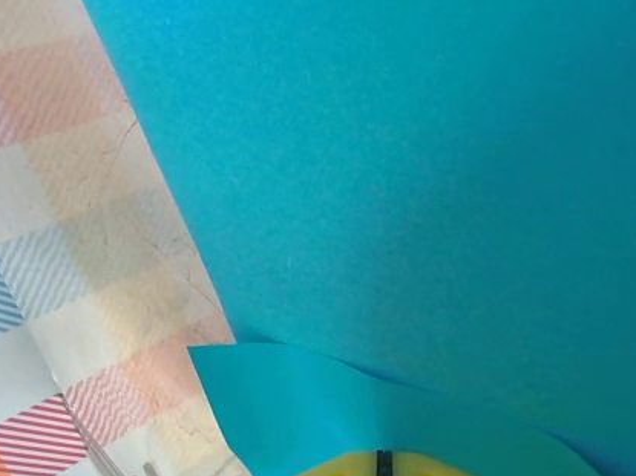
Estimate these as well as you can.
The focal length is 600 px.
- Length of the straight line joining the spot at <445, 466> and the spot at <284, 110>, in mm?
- 52 mm.
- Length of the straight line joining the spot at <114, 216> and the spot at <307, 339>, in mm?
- 94 mm.
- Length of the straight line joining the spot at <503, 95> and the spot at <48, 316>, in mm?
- 421 mm.
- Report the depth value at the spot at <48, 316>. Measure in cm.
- 41.7 cm.
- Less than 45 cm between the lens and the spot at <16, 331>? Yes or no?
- No.
